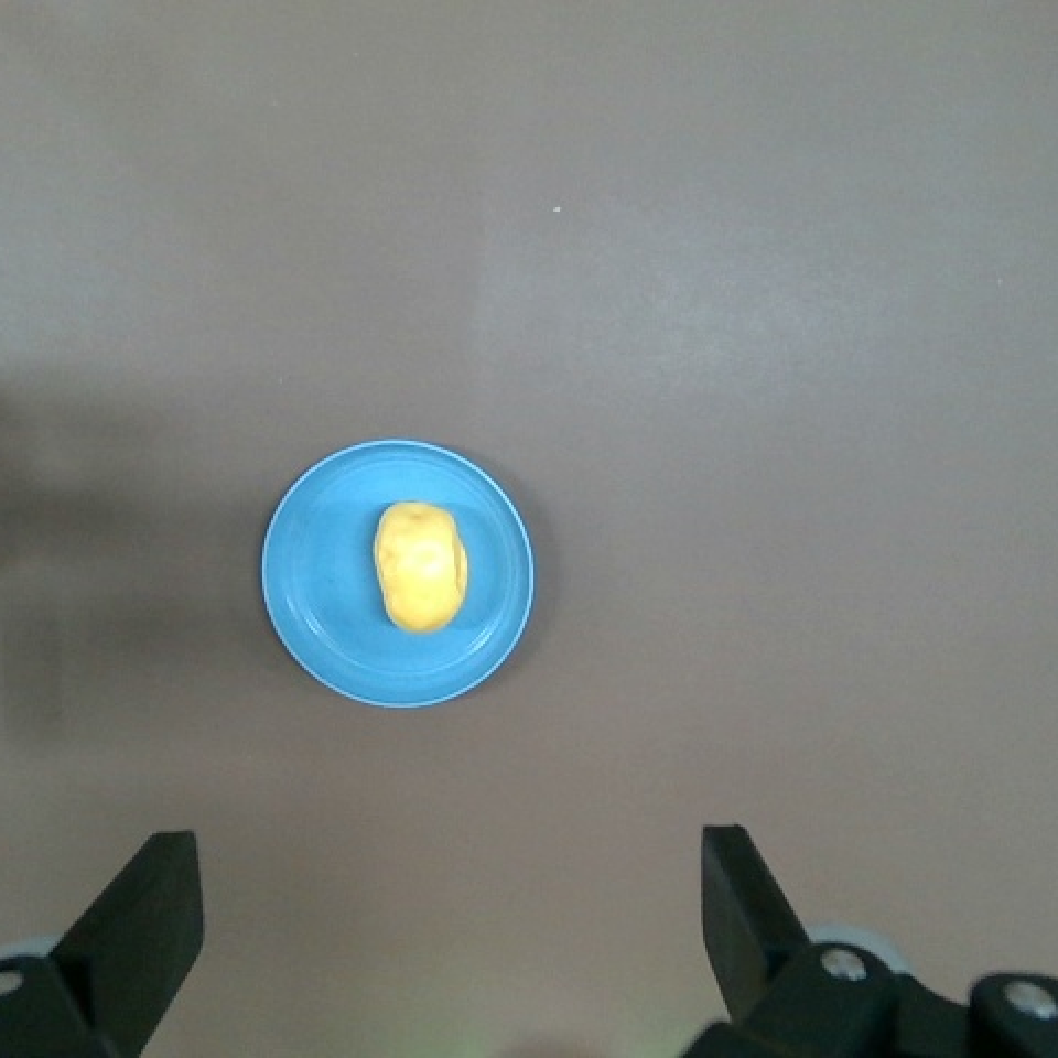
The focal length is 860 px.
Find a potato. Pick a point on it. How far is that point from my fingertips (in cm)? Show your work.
Where the fingertips would meet: at (451, 843), depth: about 16.4 cm
Potato: at (419, 565), depth: about 58.8 cm
Forward = object depth - fingertip depth = 58.8 - 16.4 = 42.4 cm
Right of the fingertips: about -5.0 cm
Down from the fingertips: about -3.7 cm
Total distance = sqrt(forward^2 + right^2 + down^2) = sqrt(42.4^2 + (-5.0)^2 + (-3.7)^2) = 42.9 cm
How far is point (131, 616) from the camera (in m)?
0.655
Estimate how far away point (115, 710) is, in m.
0.669
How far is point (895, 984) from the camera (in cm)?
10.0
